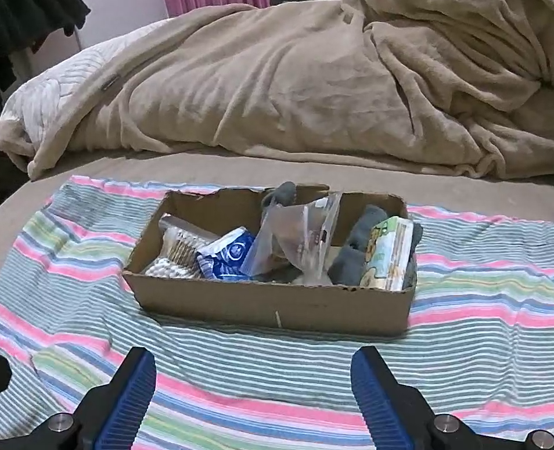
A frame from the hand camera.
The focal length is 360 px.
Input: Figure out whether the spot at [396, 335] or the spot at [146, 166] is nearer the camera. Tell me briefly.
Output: I'd say the spot at [396, 335].
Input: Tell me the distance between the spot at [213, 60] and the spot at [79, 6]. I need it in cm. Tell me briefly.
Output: roughly 144.6 centimeters
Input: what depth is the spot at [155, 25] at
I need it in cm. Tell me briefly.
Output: Roughly 69.3 centimeters.
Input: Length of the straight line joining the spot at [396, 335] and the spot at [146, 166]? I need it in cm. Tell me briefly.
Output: It's about 54.2 centimeters.
